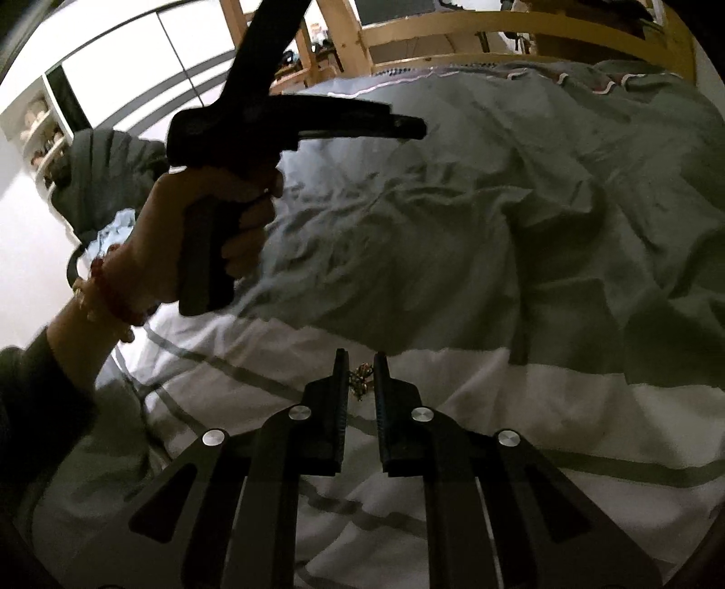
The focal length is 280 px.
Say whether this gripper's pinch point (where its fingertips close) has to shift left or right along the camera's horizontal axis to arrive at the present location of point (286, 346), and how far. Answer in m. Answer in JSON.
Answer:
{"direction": "left", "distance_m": 0.054}

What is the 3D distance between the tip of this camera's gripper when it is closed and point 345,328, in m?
0.055

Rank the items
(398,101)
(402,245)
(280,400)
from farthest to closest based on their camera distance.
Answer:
(398,101) → (402,245) → (280,400)

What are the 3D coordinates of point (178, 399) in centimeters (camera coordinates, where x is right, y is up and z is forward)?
(-14.3, -8.2, 17.2)

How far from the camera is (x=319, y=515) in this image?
0.113 metres

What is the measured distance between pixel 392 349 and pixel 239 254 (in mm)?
108

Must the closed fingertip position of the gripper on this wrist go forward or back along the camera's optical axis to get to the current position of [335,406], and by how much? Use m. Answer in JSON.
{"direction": "back", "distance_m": 0.051}

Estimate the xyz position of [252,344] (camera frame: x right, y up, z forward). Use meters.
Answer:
(-0.083, -0.038, 0.197)

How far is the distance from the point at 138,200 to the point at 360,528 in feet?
4.779

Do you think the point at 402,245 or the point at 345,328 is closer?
the point at 345,328

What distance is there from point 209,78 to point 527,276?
2700 mm

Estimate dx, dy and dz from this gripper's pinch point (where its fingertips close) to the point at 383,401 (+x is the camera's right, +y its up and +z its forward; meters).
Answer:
(0.005, 0.003, -0.048)

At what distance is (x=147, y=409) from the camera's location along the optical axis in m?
0.178

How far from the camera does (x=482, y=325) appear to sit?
0.139m

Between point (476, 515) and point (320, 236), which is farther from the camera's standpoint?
point (320, 236)

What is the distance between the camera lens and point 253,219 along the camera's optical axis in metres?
0.152

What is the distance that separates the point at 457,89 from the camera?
32.8 centimetres

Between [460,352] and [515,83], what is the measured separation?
0.425 metres

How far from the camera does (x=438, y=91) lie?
1.136 ft

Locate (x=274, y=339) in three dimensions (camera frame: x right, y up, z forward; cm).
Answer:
(-6.4, -3.3, 19.4)

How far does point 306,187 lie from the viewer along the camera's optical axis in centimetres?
29.6

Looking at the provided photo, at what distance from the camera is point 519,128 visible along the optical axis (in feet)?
0.707

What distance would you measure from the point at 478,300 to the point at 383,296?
0.213 ft

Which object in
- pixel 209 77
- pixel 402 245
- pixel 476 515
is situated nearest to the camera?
pixel 476 515

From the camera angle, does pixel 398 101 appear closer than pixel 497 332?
No

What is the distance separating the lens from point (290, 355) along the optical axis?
0.179 m

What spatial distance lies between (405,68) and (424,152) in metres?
0.659
